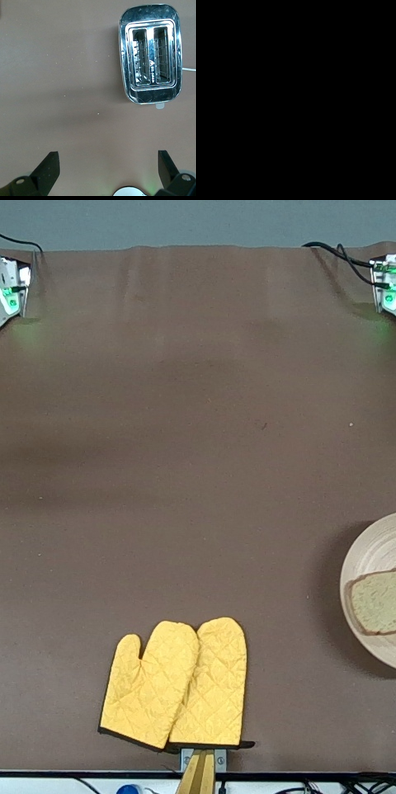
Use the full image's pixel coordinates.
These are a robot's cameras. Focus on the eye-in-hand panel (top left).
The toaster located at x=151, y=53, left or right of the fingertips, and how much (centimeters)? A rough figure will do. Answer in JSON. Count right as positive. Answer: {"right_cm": 9}
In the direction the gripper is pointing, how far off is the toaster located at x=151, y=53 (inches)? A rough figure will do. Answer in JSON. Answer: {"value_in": 11}
